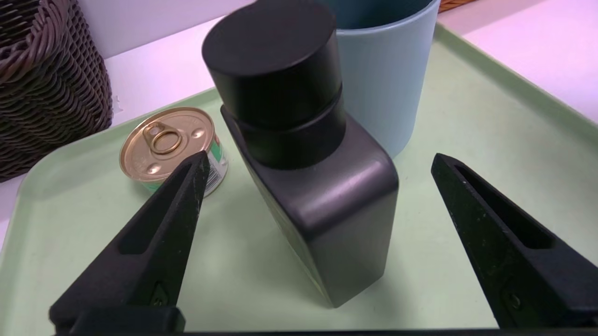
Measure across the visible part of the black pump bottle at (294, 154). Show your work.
Physical size ≈ 3.7 cm
Edge pixels: (250, 172), (362, 127)
Size in pixels = sqrt((362 - 250)^2 + (172 - 127)^2) = 121 px
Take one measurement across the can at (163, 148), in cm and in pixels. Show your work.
Physical size ≈ 7.0 cm
Edge pixels: (122, 146), (223, 153)
Size in pixels = sqrt((223 - 122)^2 + (153 - 146)^2) = 101 px
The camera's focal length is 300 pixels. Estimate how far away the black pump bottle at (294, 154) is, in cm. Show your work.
Depth = focal length * physical size / size in pixels = 300 * 3.7 / 121 = 9.2 cm
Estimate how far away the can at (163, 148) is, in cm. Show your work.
Depth = focal length * physical size / size in pixels = 300 * 7.0 / 101 = 20.8 cm
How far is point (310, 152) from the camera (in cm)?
8.3
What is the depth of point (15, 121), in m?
0.218
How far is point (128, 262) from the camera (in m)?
0.072
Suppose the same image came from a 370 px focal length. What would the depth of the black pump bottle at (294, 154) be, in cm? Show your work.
Depth = focal length * physical size / size in pixels = 370 * 3.7 / 121 = 11.3 cm
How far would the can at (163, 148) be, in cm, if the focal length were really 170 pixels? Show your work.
Depth = focal length * physical size / size in pixels = 170 * 7.0 / 101 = 11.8 cm
